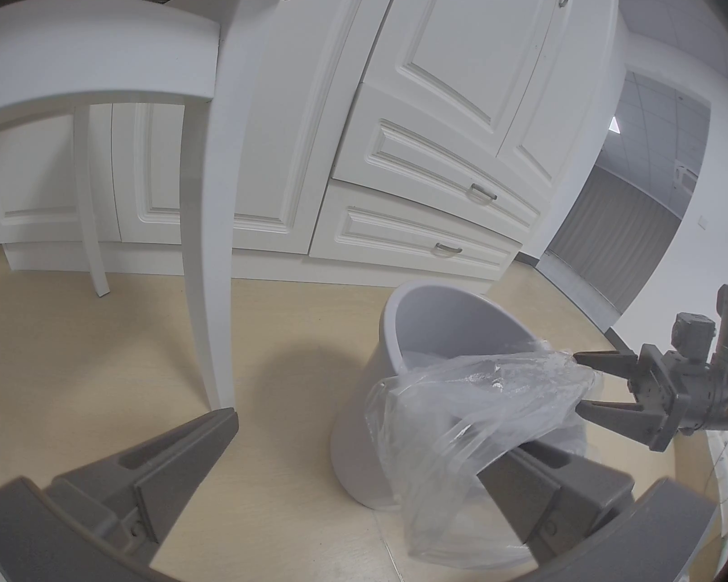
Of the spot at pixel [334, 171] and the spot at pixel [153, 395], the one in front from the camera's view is the spot at pixel [153, 395].
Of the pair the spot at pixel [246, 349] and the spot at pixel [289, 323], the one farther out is the spot at pixel [289, 323].
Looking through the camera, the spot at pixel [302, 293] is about 0.54 meters away.
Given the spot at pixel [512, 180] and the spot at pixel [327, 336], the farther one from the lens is the spot at pixel [512, 180].
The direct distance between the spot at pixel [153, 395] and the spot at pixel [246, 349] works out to 0.17 meters.
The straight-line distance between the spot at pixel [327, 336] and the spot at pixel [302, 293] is 0.14 meters.
